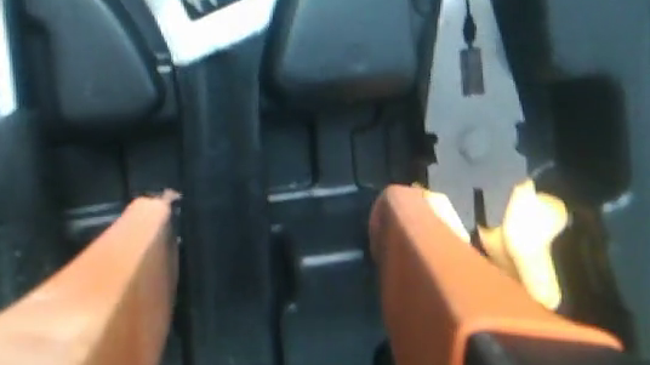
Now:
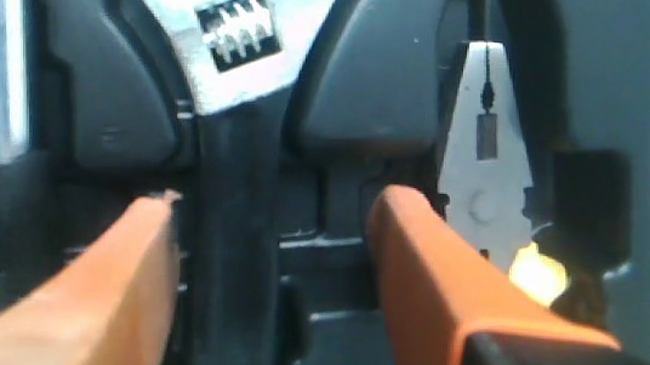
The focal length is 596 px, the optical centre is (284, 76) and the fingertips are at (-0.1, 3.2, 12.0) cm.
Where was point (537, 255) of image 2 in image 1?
[535, 193]
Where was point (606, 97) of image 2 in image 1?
[590, 19]
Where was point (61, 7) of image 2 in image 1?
out of view
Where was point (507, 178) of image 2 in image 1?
[497, 114]
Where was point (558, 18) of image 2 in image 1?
out of view
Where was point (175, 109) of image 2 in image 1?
[154, 62]
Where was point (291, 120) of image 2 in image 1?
[267, 66]
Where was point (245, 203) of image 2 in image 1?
[229, 152]
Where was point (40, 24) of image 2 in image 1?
out of view
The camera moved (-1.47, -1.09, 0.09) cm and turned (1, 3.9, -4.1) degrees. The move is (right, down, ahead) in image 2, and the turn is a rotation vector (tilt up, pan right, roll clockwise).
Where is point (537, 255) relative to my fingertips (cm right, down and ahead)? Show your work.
Match in image 1: (535, 193)
Lens distortion: small
Without the rotation = (535, 193) rotated by (-1, -3.9, 4.1) degrees = (480, 217)
Parallax in x = 480 - 537 = -57 px
Pixels from centre = 480 - 284 = 196 px
Depth = (focal length * move right - pixels from centre * move ahead) / parallax = (596 * (-1.47) - 196 * 0.09) / (-57) = (-876.12 - 17.64) / (-57) = -893.76 / (-57) = 15.7 cm
Right of the camera = (x - centre x) * depth / focal length = (537 - 284) * 15.7 / 596 = 6.7 cm
Down from the camera = (y - centre y) * depth / focal length = (255 - 76) * 15.7 / 596 = 4.7 cm
Offset = (right, down, depth) - fingertips = (6.7, 4.7, 15.7) - (-0.1, 3.2, 12.0) = (6.8, 1.5, 3.7) cm
Would closing now pinch that exact spot? no
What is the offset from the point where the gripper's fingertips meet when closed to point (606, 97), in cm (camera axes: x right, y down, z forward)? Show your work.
Match in image 1: (590, 19)
Lens distortion: small
Without the rotation = (590, 19) rotated by (-1, -3.9, 4.1) degrees = (543, 51)
Parallax in x = 543 - 606 = -63 px
Pixels from centre = 543 - 284 = 259 px
Depth = (focal length * move right - pixels from centre * move ahead) / parallax = (596 * (-1.47) - 259 * 0.09) / (-63) = (-876.12 - 23.31) / (-63) = -899.43 / (-63) = 14.3 cm
Right of the camera = (x - centre x) * depth / focal length = (606 - 284) * 14.3 / 596 = 7.7 cm
Down from the camera = (y - centre y) * depth / focal length = (97 - 76) * 14.3 / 596 = 0.5 cm
Offset = (right, down, depth) - fingertips = (7.7, 0.5, 14.3) - (-0.1, 3.2, 12.0) = (7.8, -2.7, 2.3) cm
Would closing now pinch that exact spot? no
